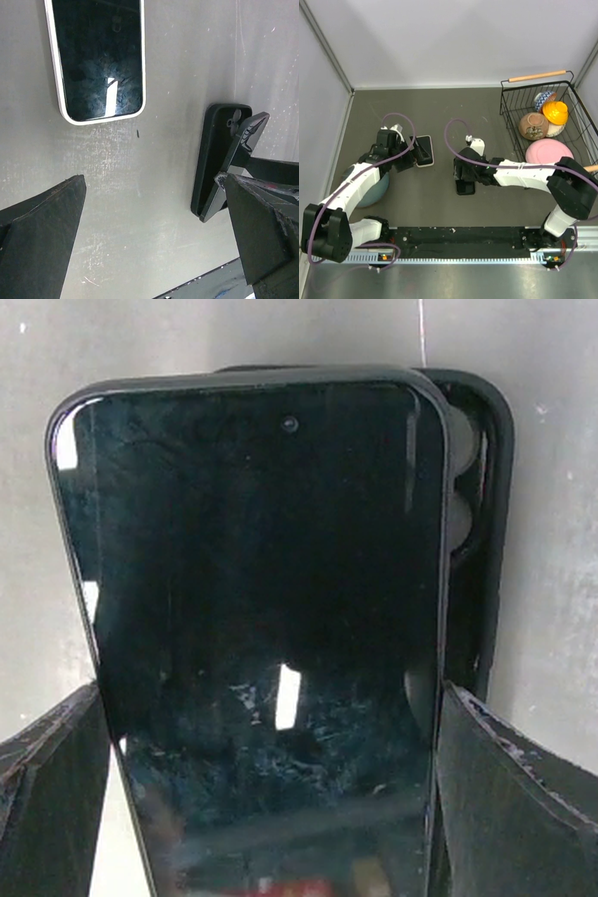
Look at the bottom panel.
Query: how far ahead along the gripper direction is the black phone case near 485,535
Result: 32 mm.
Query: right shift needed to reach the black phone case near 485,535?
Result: Yes.
